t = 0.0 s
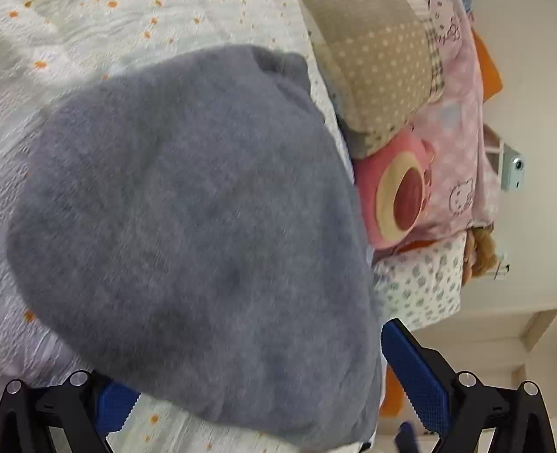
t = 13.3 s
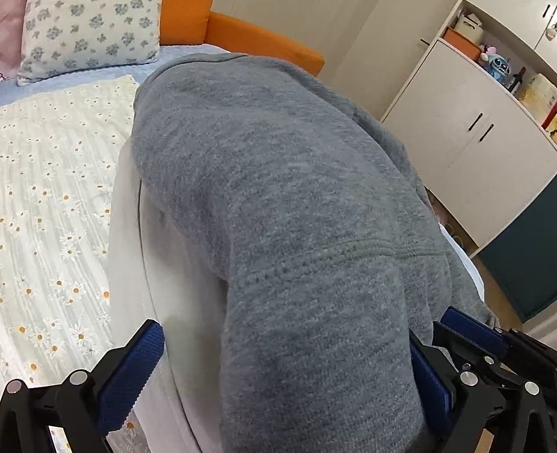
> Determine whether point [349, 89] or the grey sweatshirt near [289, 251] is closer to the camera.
the grey sweatshirt near [289, 251]
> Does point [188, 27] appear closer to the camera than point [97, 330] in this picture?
no
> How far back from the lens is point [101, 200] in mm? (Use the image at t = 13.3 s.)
about 225mm
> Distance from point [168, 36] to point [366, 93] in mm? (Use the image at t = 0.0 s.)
about 398mm
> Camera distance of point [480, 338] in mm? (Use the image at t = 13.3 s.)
about 128mm
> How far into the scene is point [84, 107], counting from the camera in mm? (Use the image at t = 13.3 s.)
about 323mm
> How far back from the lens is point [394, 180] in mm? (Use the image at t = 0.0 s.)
about 566mm
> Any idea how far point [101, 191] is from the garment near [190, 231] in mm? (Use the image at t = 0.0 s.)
about 36mm
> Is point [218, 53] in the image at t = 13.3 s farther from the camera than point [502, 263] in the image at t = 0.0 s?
no
